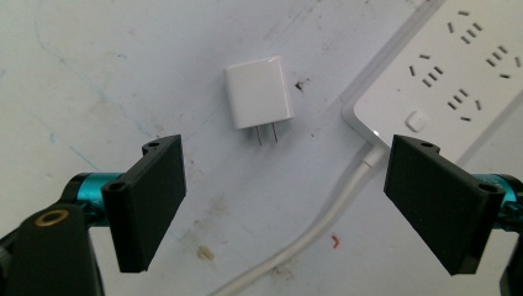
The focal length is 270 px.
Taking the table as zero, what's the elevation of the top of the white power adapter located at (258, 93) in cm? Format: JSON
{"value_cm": 2.8}

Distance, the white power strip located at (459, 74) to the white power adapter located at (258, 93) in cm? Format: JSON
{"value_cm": 15.0}

